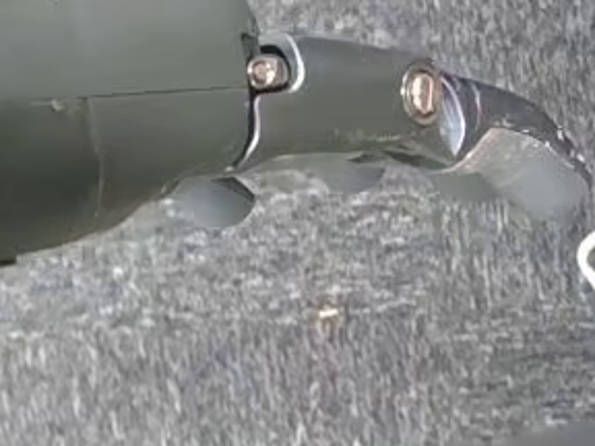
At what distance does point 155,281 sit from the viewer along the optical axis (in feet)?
2.417

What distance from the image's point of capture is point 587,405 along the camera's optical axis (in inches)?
24.31

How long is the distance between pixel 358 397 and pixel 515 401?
4.65 inches

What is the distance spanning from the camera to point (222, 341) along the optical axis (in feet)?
2.344

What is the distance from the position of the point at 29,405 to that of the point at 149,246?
0.598 ft

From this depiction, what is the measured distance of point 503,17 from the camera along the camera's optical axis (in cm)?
65.2

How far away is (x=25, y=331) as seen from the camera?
30.61 inches

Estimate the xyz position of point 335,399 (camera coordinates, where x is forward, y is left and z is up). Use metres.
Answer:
(0.679, -0.030, -0.137)

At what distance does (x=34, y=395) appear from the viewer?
2.531 feet

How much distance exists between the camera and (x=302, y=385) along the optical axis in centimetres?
68.9

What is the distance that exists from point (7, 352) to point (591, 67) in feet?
1.757

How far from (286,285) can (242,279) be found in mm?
37

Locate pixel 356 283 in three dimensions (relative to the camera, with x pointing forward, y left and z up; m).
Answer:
(0.679, -0.045, -0.047)

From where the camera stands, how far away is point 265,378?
700 millimetres

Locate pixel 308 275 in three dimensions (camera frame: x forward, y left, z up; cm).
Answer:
(69.2, -0.9, -4.2)

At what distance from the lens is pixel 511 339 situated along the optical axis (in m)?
0.638
